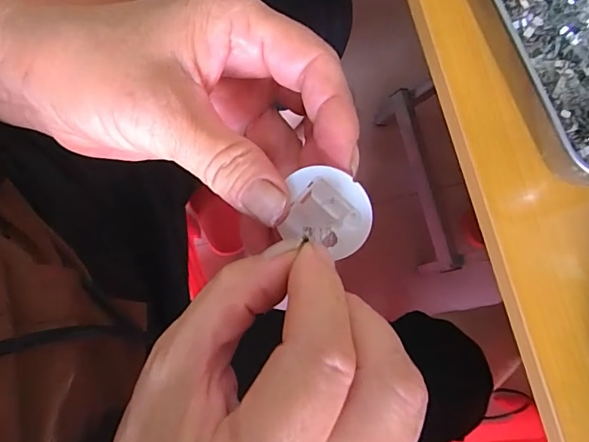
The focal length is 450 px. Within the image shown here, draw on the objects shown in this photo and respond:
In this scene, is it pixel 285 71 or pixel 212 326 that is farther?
pixel 285 71

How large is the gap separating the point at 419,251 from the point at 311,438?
65.8 cm

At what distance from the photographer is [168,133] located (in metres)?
0.14

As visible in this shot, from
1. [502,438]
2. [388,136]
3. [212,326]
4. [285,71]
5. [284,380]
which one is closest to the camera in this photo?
[284,380]

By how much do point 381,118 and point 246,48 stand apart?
2.089 ft

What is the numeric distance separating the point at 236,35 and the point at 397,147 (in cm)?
64.3

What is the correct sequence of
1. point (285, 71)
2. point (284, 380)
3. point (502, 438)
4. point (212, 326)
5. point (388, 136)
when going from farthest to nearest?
point (388, 136), point (502, 438), point (285, 71), point (212, 326), point (284, 380)

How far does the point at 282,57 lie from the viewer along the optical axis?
0.499ft

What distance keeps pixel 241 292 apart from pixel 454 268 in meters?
0.57

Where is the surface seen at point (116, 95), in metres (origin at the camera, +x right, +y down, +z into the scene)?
(-0.055, -0.038, 0.138)

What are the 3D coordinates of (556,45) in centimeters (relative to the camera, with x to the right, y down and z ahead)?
(14.0, -9.4, 24.1)

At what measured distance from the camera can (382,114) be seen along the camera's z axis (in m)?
0.76

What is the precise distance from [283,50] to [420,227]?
0.63m

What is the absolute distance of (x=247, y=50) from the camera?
6.12 inches

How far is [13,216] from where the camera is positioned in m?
0.22

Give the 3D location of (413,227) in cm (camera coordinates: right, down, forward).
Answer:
(19.7, 1.0, 74.7)

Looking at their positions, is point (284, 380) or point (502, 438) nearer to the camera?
point (284, 380)

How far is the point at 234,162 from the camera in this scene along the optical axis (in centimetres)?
14.6

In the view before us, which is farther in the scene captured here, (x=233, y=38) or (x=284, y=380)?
(x=233, y=38)

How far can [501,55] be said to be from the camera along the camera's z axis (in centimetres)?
22.2

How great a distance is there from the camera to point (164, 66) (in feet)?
0.47

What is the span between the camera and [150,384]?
134mm

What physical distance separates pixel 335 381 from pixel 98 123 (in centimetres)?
10.7
